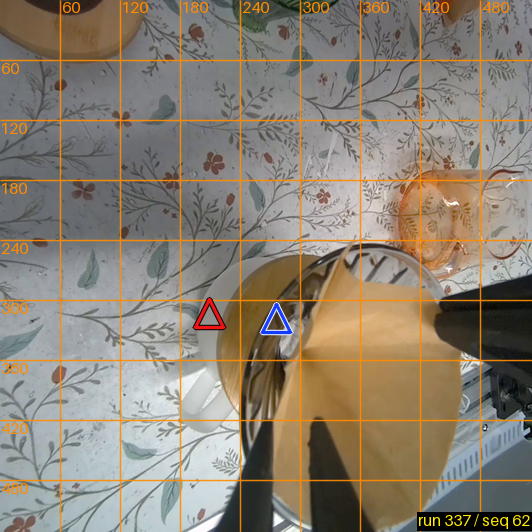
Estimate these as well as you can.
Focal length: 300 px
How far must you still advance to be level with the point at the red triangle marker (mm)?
127 mm

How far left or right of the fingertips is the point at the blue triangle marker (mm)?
Left 4 mm

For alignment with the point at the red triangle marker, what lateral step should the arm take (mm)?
Left 60 mm

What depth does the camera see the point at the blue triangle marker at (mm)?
108 mm

